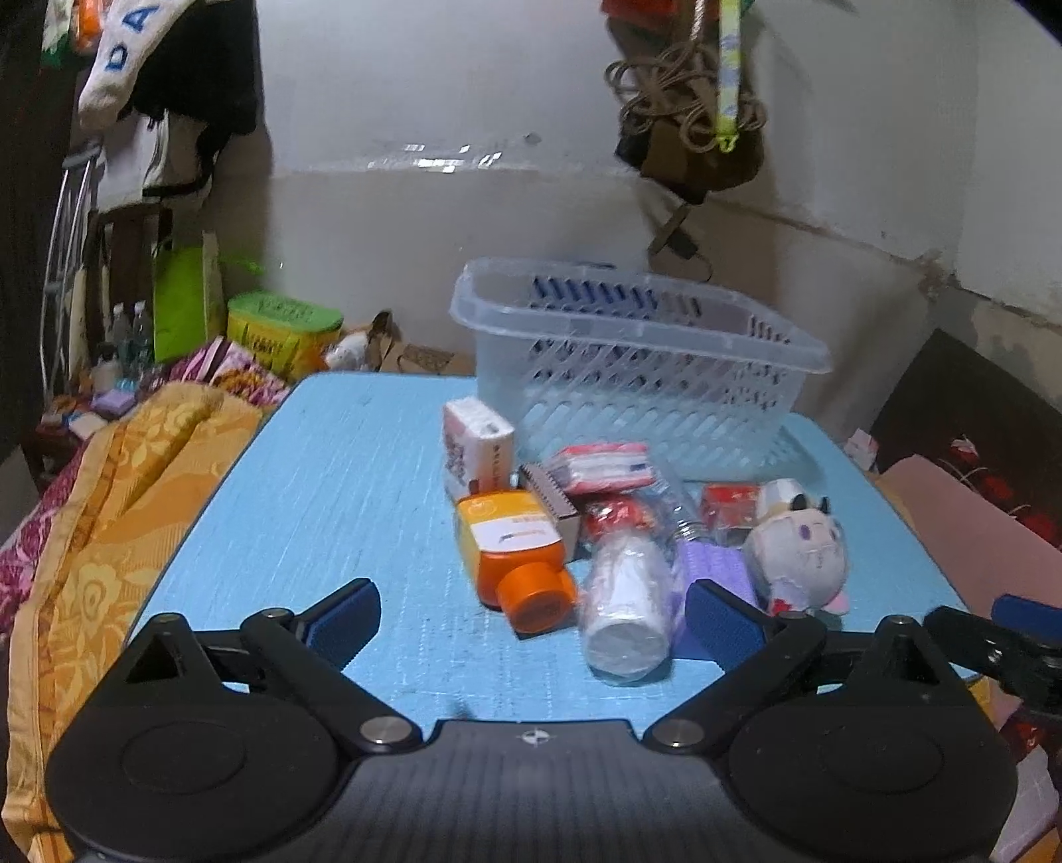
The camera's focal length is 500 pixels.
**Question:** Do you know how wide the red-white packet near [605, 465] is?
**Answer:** 3.0 centimetres

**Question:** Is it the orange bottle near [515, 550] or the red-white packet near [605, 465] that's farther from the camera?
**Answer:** the red-white packet

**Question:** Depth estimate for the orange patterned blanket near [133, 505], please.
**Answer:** 59.1 centimetres

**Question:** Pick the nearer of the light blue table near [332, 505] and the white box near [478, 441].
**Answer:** the white box

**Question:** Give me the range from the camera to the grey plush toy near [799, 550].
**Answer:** 25.2 centimetres

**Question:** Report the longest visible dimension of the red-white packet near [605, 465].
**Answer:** 6.3 centimetres

